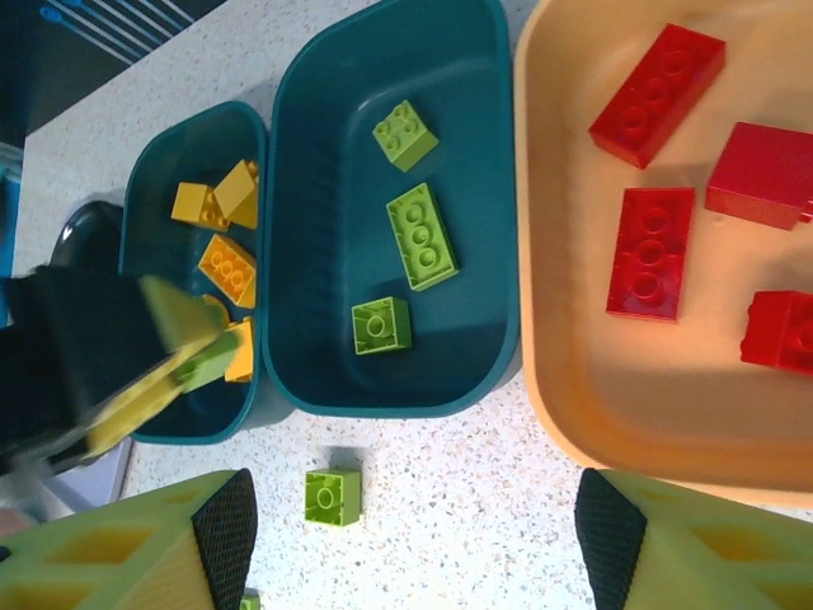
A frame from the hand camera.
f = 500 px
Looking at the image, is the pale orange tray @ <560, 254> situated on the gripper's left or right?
Right
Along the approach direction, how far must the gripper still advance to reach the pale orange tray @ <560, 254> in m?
0.179 metres
